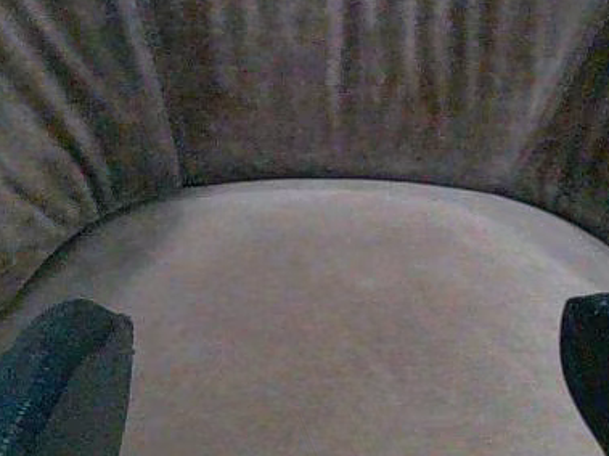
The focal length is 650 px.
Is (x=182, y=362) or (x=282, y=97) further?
(x=282, y=97)

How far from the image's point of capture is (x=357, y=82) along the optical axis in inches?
21.01

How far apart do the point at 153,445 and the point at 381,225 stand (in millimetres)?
265

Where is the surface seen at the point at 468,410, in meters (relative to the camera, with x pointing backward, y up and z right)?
(-0.388, -0.111, 0.099)

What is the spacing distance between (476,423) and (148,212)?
0.313m

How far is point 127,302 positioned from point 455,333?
22.8cm

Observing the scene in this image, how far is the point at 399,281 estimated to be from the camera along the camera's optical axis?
18.81 inches

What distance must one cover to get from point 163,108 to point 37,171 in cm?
11.2

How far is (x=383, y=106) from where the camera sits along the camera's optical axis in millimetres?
547

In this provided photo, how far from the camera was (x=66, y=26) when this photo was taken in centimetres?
44.6

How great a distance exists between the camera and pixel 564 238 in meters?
0.560

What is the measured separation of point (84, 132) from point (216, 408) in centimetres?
23.2

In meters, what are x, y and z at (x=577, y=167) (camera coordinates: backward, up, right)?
(-0.551, 0.050, 0.230)

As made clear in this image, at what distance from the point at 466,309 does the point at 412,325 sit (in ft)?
0.157

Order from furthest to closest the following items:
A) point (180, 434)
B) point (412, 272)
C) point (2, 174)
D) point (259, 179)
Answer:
point (259, 179), point (412, 272), point (2, 174), point (180, 434)

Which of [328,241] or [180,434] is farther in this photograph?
[328,241]

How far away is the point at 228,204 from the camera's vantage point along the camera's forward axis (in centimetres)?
55.3

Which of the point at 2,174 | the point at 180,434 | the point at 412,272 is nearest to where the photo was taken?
the point at 180,434

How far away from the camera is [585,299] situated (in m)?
0.095

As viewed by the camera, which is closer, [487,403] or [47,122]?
[487,403]

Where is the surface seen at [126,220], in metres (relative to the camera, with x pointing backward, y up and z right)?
(-0.534, 0.006, -0.147)

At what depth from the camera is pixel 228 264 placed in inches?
19.14

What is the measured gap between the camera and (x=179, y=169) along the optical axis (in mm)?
561
